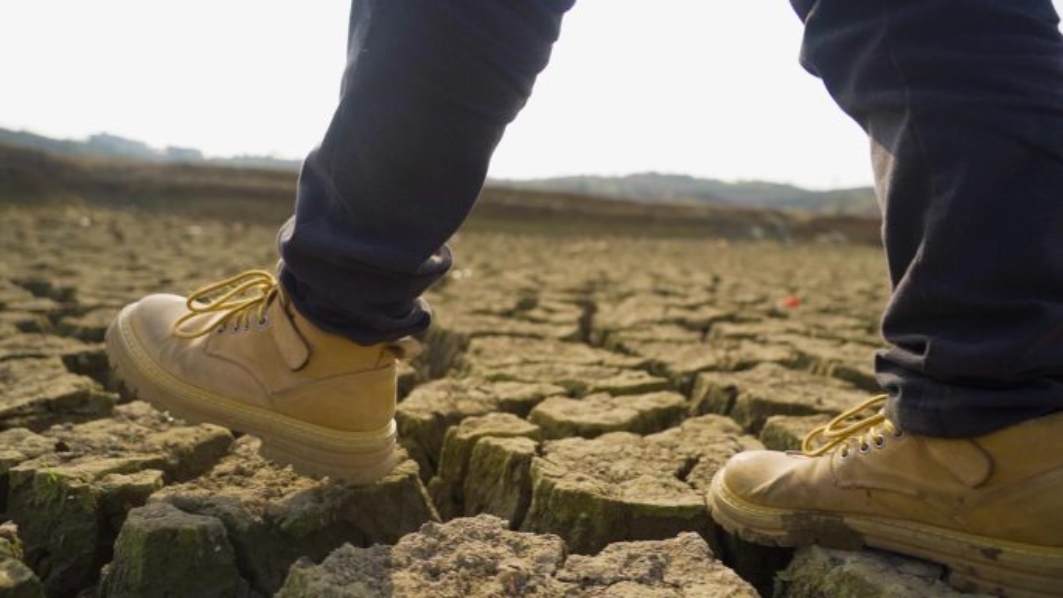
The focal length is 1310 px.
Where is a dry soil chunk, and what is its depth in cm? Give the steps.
Location: (628, 482)
Edges: (529, 513), (759, 445)
Size in pixels = √((759 − 529)² + (513 − 445)²) = 240 px
Actual size ≈ 24.3 cm
Distance = focal length × actual size ÷ size in pixels = 1310 × 24.3 ÷ 240 = 132.6 cm
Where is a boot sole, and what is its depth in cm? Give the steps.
Location: (254, 420)
Edges: (108, 354), (387, 472)
Size in pixels = √((387 − 108)² + (472 − 354)²) = 303 px
Actual size ≈ 28.9 cm
Distance = focal length × actual size ÷ size in pixels = 1310 × 28.9 ÷ 303 = 124.9 cm
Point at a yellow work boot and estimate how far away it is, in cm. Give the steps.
Location: (263, 376)
Edges: (117, 317), (393, 426)
Size in pixels = √((393 − 117)² + (426 − 317)²) = 297 px
Actual size ≈ 28.3 cm
Distance = focal length × actual size ÷ size in pixels = 1310 × 28.3 ÷ 297 = 124.8 cm
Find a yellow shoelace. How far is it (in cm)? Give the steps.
Location: (229, 303)
Edges: (173, 328), (275, 281)
Size in pixels = √((275 − 173)² + (328 − 281)²) = 112 px
Actual size ≈ 11.5 cm
Distance = focal length × actual size ÷ size in pixels = 1310 × 11.5 ÷ 112 = 134.5 cm
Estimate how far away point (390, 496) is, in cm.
128.3
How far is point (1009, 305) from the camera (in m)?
1.005
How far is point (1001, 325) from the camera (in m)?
1.014
